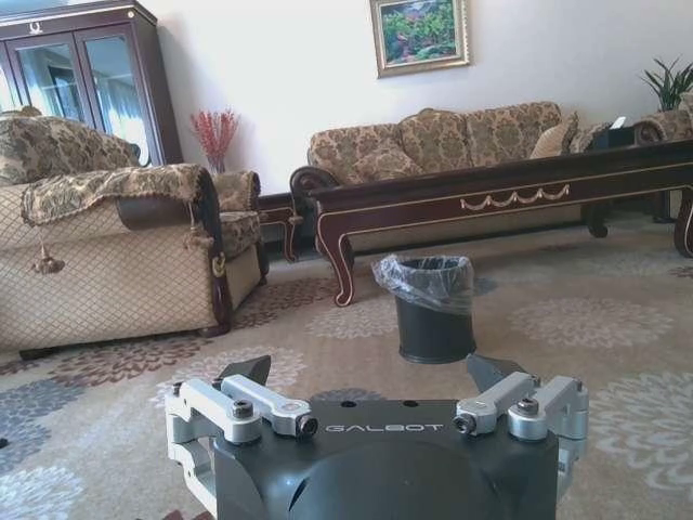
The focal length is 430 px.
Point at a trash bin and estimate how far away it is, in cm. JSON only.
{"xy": [432, 307], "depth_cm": 115.4}
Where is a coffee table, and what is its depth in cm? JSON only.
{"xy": [509, 195], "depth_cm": 178.3}
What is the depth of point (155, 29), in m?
3.536
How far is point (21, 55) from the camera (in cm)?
324.4
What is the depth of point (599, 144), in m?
1.968
